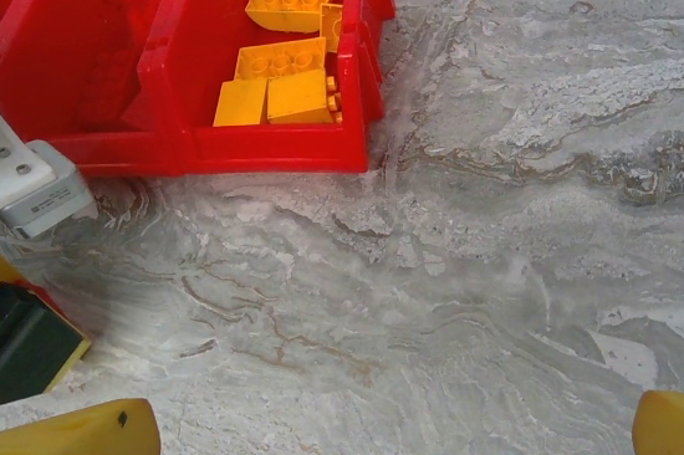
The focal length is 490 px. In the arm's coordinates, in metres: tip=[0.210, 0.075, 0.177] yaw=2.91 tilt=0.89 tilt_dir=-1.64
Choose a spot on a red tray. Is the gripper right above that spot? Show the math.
Red tray: pixel (277, 149)
Spot straight below the gripper: (464, 442)
Error right in the picture ≈ -0.091 m
Error up in the picture ≈ 0.158 m
Picture right, in the arm's axes = (cos(yaw), sin(yaw)) = (cos(2.91), sin(2.91)) = (-0.973, 0.230)
Picture up, in the arm's axes = (-sin(yaw), cos(yaw)) = (-0.230, -0.973)
Move = error right · picture right + error up · picture up = -0.091 · (-0.973, 0.230) + 0.158 · (-0.230, -0.973) = (0.052, -0.175) m
Goal = tip + move = (0.210, 0.075) + (0.052, -0.175) = (0.262, -0.100) m
Distance to move = √(0.052² + (-0.175)²) = 0.183 m
Lined up (within 0.02 m)? 0.183 ≥ 0.02, so no
